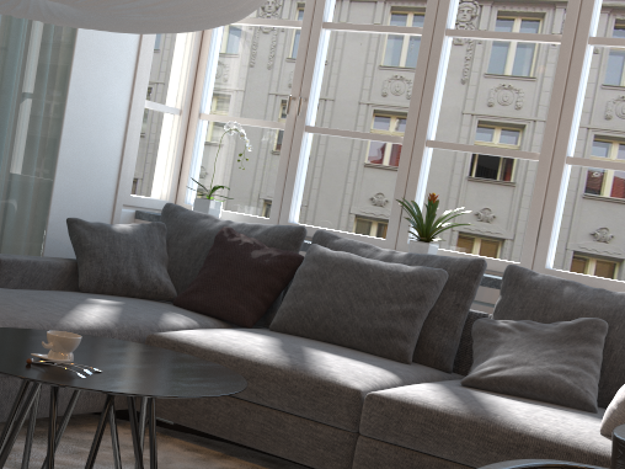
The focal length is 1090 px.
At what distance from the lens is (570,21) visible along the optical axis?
493 cm

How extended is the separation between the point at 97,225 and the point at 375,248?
4.22ft

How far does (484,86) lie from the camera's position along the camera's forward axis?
63.3m

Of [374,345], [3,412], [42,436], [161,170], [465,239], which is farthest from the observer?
[465,239]

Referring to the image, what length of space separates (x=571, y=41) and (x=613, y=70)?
57.2 m

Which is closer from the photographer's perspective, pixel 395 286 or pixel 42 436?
pixel 42 436

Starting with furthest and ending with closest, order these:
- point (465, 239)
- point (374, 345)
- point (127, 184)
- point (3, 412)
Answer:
1. point (465, 239)
2. point (127, 184)
3. point (374, 345)
4. point (3, 412)

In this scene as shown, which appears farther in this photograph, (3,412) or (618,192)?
(618,192)

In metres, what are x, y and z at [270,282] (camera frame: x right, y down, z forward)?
(-0.18, 0.21, 4.68)

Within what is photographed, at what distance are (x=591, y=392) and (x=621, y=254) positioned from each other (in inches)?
2233

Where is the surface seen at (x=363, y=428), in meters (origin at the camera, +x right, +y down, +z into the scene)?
(0.17, 0.65, 3.61)

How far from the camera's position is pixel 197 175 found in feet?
142

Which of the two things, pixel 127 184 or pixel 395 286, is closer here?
pixel 395 286

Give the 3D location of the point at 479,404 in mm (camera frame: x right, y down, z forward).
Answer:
(545, 557, 3576)

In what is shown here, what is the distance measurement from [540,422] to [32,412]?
5.13 ft

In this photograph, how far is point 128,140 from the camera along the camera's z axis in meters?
5.59

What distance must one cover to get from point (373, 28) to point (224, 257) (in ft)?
4.78

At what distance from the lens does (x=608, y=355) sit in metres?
4.01

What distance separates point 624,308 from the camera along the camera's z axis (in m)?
4.09

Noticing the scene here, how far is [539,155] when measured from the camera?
16.3 ft

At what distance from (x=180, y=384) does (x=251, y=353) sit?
3.87 ft

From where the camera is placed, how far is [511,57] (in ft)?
205

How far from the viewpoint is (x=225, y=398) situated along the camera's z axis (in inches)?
154
